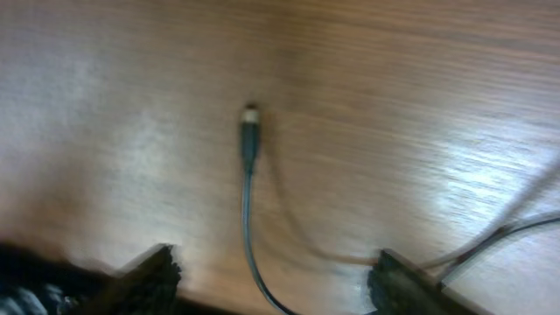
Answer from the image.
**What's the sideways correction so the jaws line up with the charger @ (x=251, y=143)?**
left: 13 mm

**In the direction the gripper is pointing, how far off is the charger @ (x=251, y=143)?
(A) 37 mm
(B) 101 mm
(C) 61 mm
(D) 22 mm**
C

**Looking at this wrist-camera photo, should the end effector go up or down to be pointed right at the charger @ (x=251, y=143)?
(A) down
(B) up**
B

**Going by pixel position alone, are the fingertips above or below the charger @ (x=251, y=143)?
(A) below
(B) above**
A

